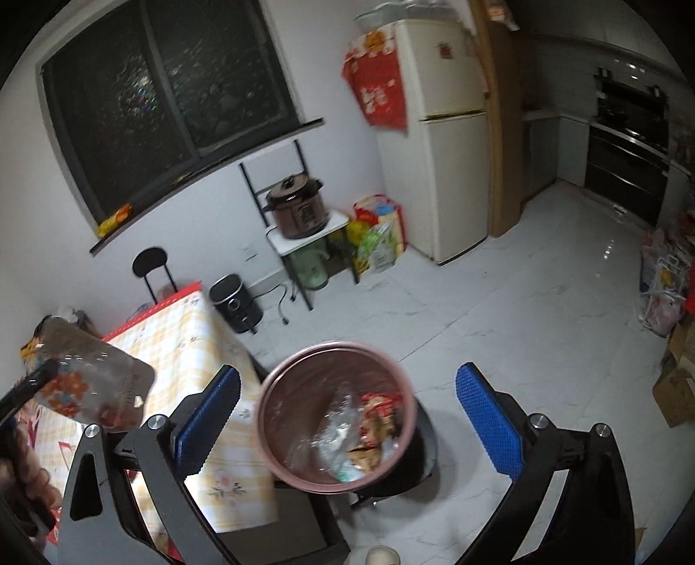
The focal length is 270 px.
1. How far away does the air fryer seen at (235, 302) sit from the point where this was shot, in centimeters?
140.8 cm from the camera.
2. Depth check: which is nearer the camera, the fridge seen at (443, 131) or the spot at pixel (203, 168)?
Looks like the fridge seen at (443, 131).
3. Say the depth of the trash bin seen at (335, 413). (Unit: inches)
That's 20.4 in.
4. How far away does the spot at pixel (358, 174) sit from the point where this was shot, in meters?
1.635 m, roughly.
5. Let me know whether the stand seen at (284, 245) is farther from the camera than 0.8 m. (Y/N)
Y
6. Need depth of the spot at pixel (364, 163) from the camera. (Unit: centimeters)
Its depth is about 160.5 cm.
